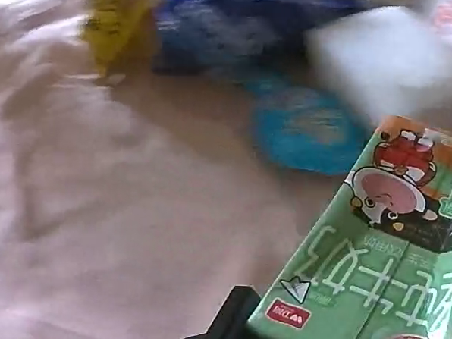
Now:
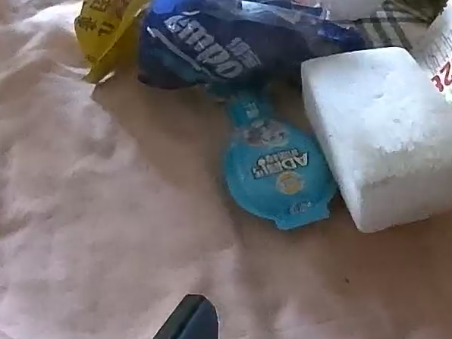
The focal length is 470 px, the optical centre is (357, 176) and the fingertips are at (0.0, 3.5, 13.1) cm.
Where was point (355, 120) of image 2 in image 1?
[379, 66]
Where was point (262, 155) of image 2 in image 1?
[292, 116]
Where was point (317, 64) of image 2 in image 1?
[326, 30]
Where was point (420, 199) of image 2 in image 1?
out of view
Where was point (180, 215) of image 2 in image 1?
[225, 184]
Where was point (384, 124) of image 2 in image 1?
[406, 67]
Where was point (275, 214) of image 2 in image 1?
[319, 164]
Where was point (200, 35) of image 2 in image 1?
[215, 17]
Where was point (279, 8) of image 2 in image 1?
out of view
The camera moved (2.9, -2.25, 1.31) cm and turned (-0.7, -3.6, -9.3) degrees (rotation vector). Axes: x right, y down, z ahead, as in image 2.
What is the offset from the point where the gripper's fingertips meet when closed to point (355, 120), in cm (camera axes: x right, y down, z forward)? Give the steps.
Match in image 1: (379, 66)
Lens distortion: small
Corrected for the turn = (379, 66) rotated by (0.7, 3.6, 9.3) degrees = (427, 67)
Shift in x = 427 - 355 = 72 px
Pixels from centre = 427 - 357 = 70 px
Depth = (focal length × move right - pixels from centre × move ahead) / shift = (470 × 2.9 - 70 × 1.31) / 72 = (1363 - 91.7) / 72 = 1271.3 / 72 = 17.7 cm
Right of the camera = (x - centre x) × depth / focal length = (355 - 357) × 17.7 / 470 = -0.1 cm
Down from the camera = (y - centre y) × depth / focal length = (120 - 176) × 17.7 / 470 = -2.1 cm
Offset = (right, down, depth) - fingertips = (-0.1, -2.1, 17.7) - (0.0, 3.5, 13.1) = (-0.1, -5.6, 4.6) cm
Would the fingertips close on that exact spot? no
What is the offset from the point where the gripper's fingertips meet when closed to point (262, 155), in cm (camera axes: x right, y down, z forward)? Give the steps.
Match in image 1: (292, 116)
Lens distortion: small
Corrected for the turn = (292, 116) rotated by (0.7, 3.6, 9.3) degrees = (333, 103)
Shift in x = 333 - 262 = 71 px
Pixels from centre = 333 - 357 = -24 px
Depth = (focal length × move right - pixels from centre × move ahead) / shift = (470 × 2.9 - (-24) × 1.31) / 71 = (1363 - (-31.44)) / 71 = 1394.44 / 71 = 19.6 cm
Right of the camera = (x - centre x) × depth / focal length = (262 - 357) × 19.6 / 470 = -4.0 cm
Down from the camera = (y - centre y) × depth / focal length = (155 - 176) × 19.6 / 470 = -0.9 cm
Offset = (right, down, depth) - fingertips = (-4.0, -0.9, 19.6) - (0.0, 3.5, 13.1) = (-4.0, -4.4, 6.5) cm
Would the fingertips close on that exact spot? no
